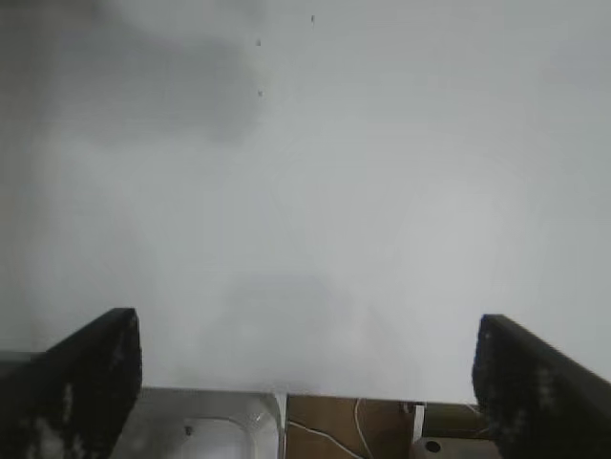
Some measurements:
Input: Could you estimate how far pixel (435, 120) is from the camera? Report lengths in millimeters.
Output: 324 millimeters
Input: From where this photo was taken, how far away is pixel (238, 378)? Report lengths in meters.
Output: 0.356 meters
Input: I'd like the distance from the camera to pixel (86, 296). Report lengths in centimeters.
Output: 34.7 centimeters
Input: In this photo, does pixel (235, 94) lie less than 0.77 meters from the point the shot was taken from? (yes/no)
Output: Yes
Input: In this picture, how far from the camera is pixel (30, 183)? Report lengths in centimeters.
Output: 33.3 centimeters
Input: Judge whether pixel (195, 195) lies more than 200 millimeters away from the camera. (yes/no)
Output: Yes
